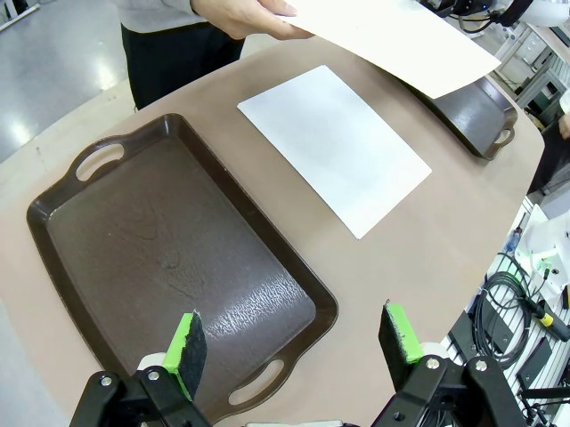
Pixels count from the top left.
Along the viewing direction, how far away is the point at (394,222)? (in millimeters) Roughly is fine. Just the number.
489
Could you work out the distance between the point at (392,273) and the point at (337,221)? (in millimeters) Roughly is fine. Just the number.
115
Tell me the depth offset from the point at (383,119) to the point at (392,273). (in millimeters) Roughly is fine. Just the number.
-113
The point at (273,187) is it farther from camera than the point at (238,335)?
Yep.
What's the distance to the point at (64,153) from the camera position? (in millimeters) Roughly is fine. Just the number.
1383
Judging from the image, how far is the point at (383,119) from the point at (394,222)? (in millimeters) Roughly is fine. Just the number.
209
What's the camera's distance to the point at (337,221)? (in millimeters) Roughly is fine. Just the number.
472
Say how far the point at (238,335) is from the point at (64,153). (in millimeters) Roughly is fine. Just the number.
1547
